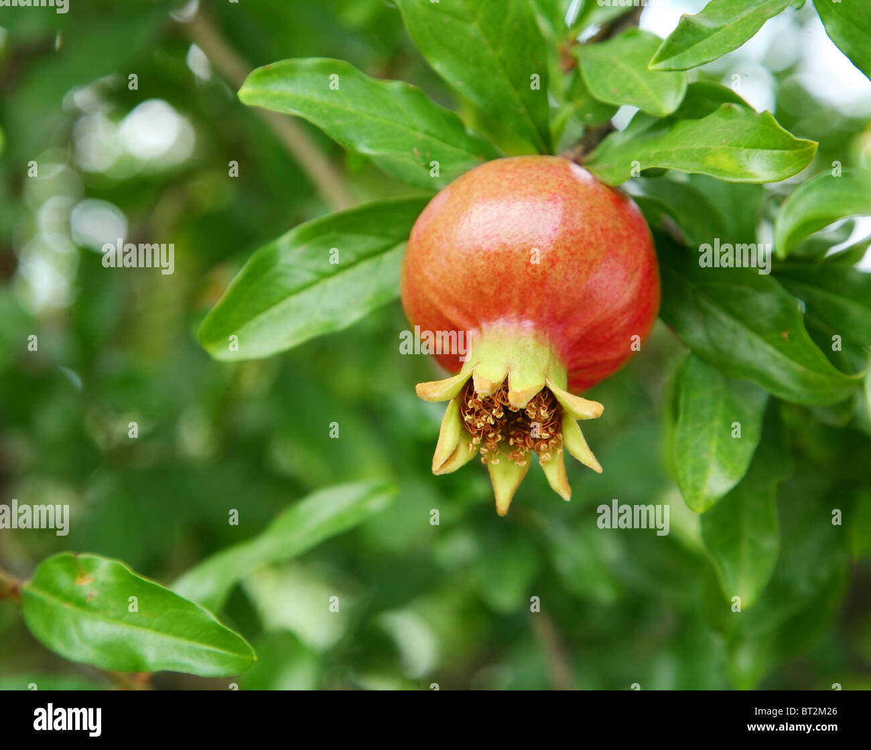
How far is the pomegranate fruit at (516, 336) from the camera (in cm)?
64.4
